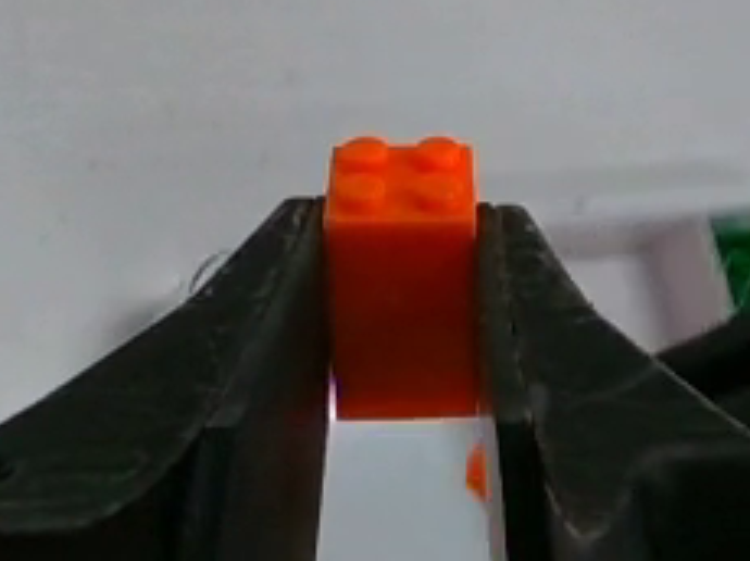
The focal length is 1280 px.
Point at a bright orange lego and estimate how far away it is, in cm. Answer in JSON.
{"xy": [399, 203], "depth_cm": 13.5}
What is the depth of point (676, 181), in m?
0.493
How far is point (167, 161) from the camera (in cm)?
40.0
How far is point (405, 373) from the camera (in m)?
0.140
